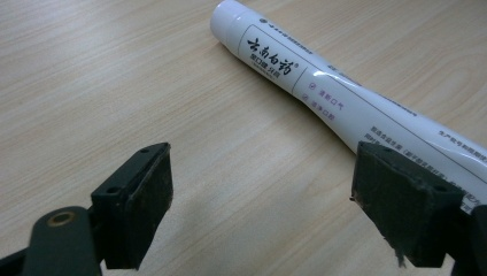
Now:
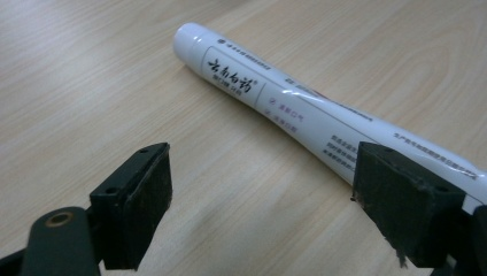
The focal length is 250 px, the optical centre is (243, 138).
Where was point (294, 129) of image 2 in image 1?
[332, 117]
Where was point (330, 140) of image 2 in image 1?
[368, 132]
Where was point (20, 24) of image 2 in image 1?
out of view
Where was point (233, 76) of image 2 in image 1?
[273, 57]
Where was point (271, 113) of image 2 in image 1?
[309, 98]
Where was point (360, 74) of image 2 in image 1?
[396, 72]
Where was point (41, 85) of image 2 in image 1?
[72, 46]
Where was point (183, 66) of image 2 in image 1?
[217, 43]
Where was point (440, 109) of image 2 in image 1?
[477, 117]
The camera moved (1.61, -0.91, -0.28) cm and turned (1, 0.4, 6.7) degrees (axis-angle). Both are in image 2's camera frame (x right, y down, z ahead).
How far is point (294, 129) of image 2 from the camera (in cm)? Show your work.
In image 1: (332, 117)
Lens distortion: small
Without the rotation = (332, 117) rotated by (-1, -0.4, -6.7) degrees = (327, 111)
Parallax in x = 327 - 294 = 33 px
Pixels from centre = 327 - 243 = 84 px
Depth = (focal length * move right - pixels from centre * move ahead) / parallax = (250 * 1.61 - 84 * (-0.28)) / 33 = (402.5 - (-23.52)) / 33 = 426.02 / 33 = 12.9 cm
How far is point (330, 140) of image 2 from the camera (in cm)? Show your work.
In image 1: (368, 132)
Lens distortion: small
Without the rotation = (368, 132) rotated by (-1, -0.4, -6.7) degrees = (364, 122)
Parallax in x = 364 - 330 = 34 px
Pixels from centre = 364 - 243 = 121 px
Depth = (focal length * move right - pixels from centre * move ahead) / parallax = (250 * 1.61 - 121 * (-0.28)) / 34 = (402.5 - (-33.88)) / 34 = 436.38 / 34 = 12.8 cm
